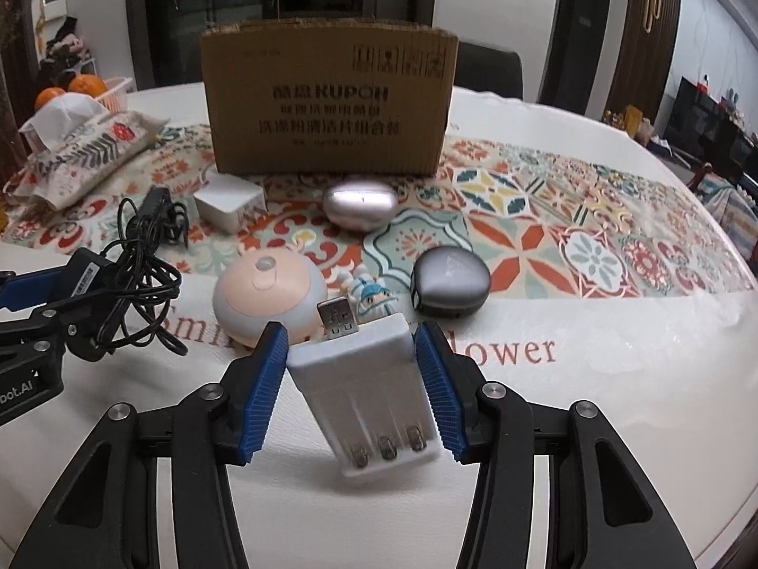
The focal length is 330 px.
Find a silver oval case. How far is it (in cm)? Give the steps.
Position in the image: (359, 207)
Edges: (322, 205), (398, 205)
Apparent size = 398 - 322 = 76 px
Real size ≈ 6.0 cm
Depth = focal length * real size / apparent size = 330 * 6.0 / 76 = 26.1 cm
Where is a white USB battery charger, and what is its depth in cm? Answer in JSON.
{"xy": [372, 399], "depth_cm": 10.7}
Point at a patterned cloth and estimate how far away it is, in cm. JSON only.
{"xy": [531, 218], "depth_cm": 29.0}
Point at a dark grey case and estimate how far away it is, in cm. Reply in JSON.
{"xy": [449, 282], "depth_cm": 19.3}
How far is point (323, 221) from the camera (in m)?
0.27
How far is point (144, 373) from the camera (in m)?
0.16
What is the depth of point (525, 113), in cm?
56.6
